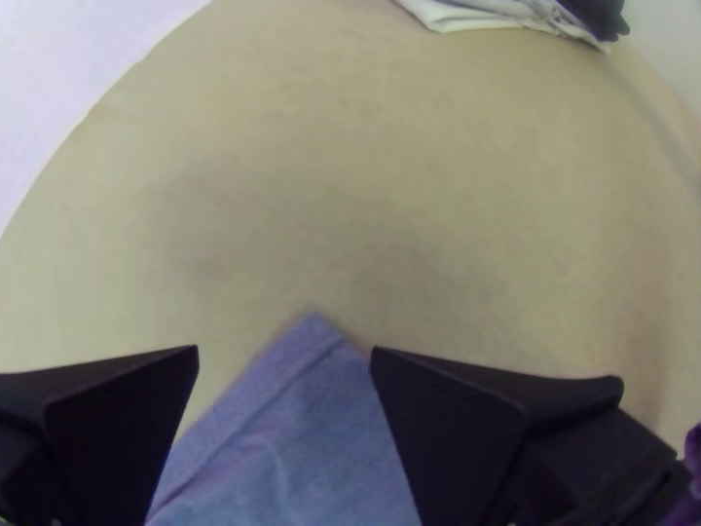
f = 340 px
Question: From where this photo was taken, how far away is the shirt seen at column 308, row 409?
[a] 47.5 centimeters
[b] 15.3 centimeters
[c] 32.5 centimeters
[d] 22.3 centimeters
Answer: [b] 15.3 centimeters

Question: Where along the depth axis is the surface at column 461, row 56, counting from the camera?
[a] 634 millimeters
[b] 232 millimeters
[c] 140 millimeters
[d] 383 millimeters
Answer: [b] 232 millimeters

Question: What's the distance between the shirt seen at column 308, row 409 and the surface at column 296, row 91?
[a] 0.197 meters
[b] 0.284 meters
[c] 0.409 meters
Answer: [a] 0.197 meters

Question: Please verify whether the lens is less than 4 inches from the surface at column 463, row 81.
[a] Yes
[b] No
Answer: [b] No

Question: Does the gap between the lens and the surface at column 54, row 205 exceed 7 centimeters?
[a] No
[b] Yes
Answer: [b] Yes

